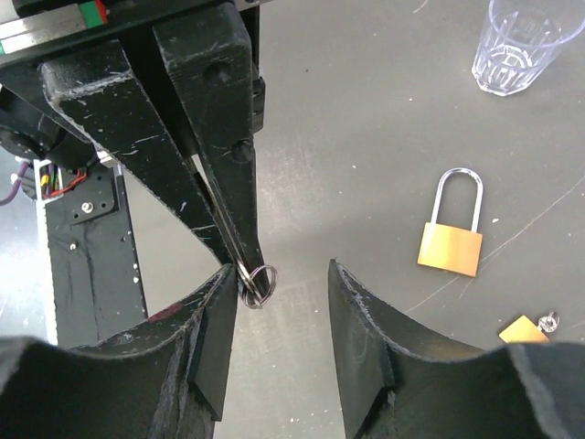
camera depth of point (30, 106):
361 mm
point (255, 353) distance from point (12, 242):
369 mm
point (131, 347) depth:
68 mm
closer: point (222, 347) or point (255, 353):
Point (222, 347)
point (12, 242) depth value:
478 mm
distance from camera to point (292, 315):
389 mm
